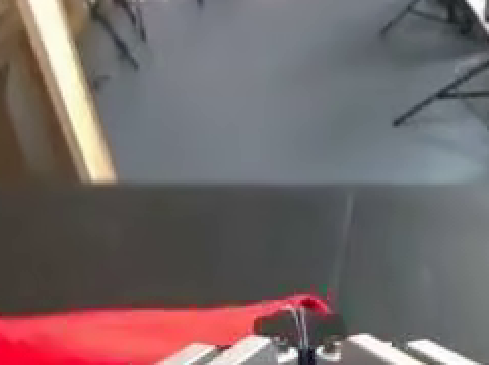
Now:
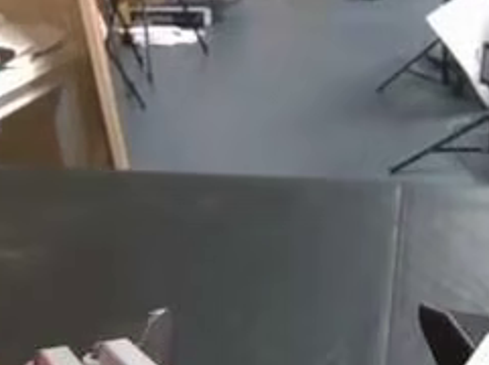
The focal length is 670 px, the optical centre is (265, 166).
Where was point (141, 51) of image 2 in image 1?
[133, 8]
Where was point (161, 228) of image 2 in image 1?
[45, 268]
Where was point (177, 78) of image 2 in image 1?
[171, 34]
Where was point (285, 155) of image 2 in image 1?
[283, 111]
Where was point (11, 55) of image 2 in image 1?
out of view
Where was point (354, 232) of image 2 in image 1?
[283, 266]
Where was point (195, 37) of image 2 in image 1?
out of view
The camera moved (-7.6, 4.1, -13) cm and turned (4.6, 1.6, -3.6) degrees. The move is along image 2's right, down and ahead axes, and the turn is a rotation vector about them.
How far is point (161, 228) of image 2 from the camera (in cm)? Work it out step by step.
Match in image 1: (45, 268)
Lens distortion: small
Without the rotation = (45, 268) rotated by (-4.6, -1.6, 3.6) degrees = (13, 310)
Parallax in x = 13 - 161 = -148 px
Pixels from centre = 13 - 265 = -252 px
Depth = (focal length · move right - pixels from centre · move ahead) / parallax = (670 · (-7.6) - (-252) · (-13)) / (-148) = (-5092 - 3276) / (-148) = -8368 / (-148) = 56.5 cm
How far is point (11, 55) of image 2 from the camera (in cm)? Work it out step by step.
Match in image 1: out of view, so can't triangulate
Depth by eye ≈ 114.5 cm
